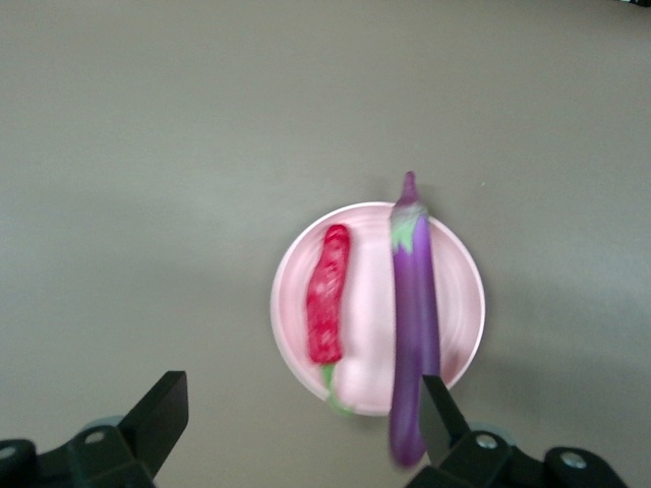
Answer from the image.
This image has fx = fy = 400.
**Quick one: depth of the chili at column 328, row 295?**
377 mm

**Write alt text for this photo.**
A robot gripper reaches toward a pink plate holding a red chili pepper and a purple eggplant on a plain grey surface.

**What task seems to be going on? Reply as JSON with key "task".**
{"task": "placing vegetables on a plate or removing them from it"}

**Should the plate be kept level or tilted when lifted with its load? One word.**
Level

